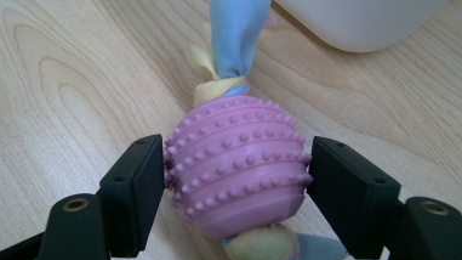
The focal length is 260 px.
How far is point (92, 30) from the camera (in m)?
0.16
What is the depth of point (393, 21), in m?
0.12
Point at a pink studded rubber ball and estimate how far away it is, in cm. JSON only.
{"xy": [235, 159], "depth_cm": 7.9}
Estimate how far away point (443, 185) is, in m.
0.14
